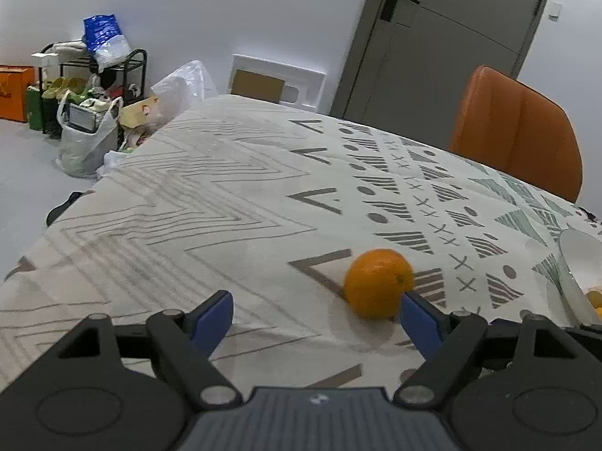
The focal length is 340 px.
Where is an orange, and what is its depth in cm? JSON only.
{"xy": [378, 278], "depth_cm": 18.6}
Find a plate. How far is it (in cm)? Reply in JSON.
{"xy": [585, 261], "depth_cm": 31.2}
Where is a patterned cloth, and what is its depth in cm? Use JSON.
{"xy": [256, 200], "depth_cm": 26.4}
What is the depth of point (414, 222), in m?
0.300
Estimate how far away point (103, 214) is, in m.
0.200
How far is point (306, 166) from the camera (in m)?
0.331
